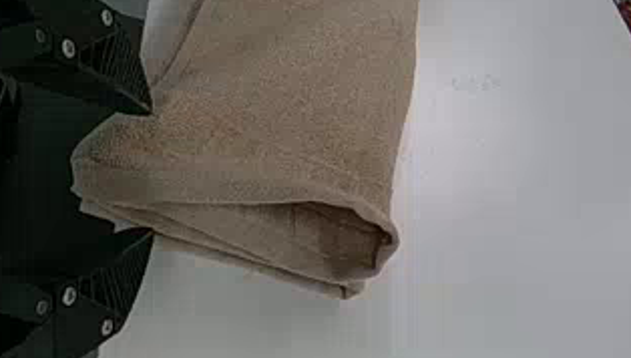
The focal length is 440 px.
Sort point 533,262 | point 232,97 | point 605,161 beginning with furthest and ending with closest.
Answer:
point 605,161, point 533,262, point 232,97

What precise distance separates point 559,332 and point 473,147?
0.15 metres

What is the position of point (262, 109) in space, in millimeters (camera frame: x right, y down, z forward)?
(-32, -42, 260)

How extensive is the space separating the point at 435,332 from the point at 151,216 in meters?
0.18

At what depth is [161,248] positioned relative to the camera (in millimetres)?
226

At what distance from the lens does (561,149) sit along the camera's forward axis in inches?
15.82

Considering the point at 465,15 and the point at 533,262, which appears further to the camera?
the point at 465,15

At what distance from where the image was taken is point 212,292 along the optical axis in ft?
0.73

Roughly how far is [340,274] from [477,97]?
22.8 centimetres

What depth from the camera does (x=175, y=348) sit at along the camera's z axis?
0.21 m

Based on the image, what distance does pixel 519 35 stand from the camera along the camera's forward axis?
18.19 inches

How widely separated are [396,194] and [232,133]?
0.397 feet

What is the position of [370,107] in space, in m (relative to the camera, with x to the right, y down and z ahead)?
(0.037, -0.049, 0.298)

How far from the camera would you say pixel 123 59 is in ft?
0.54

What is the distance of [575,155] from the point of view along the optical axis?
407 mm

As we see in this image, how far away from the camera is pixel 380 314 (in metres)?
0.26

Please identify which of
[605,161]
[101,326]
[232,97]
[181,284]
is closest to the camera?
[101,326]

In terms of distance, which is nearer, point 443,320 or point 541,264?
point 443,320

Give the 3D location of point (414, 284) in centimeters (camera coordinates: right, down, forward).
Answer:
(6.2, 6.6, 27.5)

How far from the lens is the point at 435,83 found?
1.216 ft

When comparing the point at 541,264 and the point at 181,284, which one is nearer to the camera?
the point at 181,284

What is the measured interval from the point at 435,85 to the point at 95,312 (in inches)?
12.21

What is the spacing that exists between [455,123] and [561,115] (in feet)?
0.47
